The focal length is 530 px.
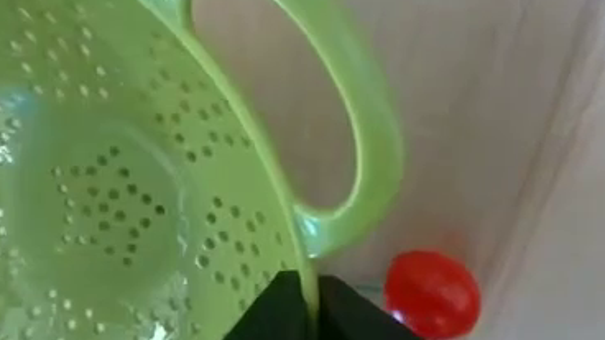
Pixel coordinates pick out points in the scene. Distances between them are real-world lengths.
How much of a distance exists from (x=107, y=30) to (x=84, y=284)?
0.076 metres

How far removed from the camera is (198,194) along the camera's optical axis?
0.456ft

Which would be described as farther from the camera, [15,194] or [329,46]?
[15,194]

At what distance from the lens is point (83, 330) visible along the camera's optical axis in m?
0.148

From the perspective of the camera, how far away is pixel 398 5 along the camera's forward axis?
0.459 ft

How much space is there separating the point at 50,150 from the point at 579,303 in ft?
0.494

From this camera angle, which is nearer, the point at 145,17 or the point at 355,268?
the point at 145,17

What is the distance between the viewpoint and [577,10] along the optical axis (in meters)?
0.132

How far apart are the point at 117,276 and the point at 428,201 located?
0.091 m

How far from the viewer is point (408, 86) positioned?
0.144m

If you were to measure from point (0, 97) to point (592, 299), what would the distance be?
0.166 meters

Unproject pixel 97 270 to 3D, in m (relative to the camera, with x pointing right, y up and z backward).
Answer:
(-0.060, -0.029, -0.150)

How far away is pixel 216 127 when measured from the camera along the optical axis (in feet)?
0.395

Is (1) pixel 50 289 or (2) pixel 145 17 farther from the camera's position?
(1) pixel 50 289

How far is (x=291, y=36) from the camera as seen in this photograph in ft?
0.484

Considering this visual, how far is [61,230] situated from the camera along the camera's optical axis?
0.491ft

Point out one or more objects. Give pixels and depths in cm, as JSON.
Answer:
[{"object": "green colander", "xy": [9, 183], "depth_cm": 14.7}, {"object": "red berry", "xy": [433, 293], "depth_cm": 13.5}]

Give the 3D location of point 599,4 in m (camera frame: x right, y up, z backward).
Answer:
(0.068, 0.038, -0.131)
